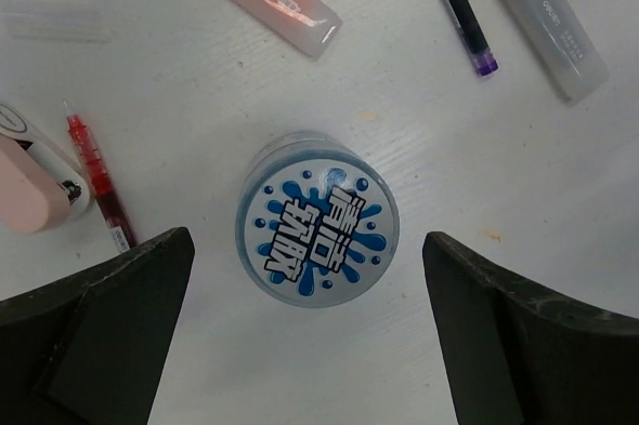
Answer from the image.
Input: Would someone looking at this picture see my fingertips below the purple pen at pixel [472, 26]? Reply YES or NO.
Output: YES
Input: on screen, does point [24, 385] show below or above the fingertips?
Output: below
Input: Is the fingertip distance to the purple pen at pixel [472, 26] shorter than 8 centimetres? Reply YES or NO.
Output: NO
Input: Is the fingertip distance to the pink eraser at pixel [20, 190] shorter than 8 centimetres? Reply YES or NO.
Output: NO
